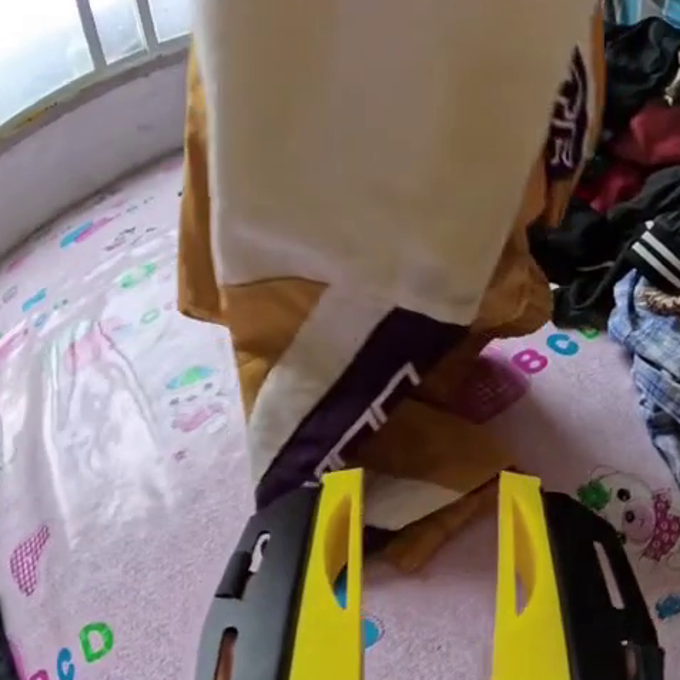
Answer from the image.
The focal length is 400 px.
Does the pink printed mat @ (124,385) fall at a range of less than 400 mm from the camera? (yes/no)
No
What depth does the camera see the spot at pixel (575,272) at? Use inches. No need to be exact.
21 in from the camera.
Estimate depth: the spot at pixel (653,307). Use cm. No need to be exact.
Somewhere near 42 cm.
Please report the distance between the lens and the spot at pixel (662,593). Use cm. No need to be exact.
It's about 23 cm away.
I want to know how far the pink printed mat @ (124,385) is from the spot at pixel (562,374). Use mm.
About 608 mm.
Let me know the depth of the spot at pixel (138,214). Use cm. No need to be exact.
Looks like 116 cm.
